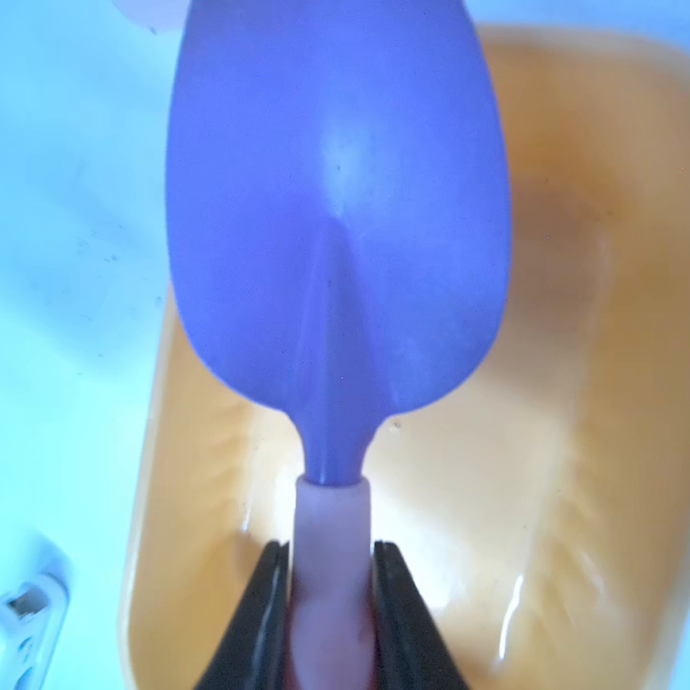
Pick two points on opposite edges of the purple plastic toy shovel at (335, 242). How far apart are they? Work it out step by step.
True size ≈ 7.4 cm
Endpoints: (168, 242), (508, 242)
Apparent size = 508 − 168 = 340 px
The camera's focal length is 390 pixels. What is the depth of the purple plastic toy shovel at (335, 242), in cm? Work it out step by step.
Depth = focal length × true size / apparent size = 390 × 7.4 / 340 = 8.5 cm
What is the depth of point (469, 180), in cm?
8.3
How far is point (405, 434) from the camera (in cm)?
17.2
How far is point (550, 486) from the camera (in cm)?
15.9
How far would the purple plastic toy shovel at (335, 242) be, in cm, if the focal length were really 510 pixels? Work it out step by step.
Depth = focal length × true size / apparent size = 510 × 7.4 / 340 = 11.1 cm
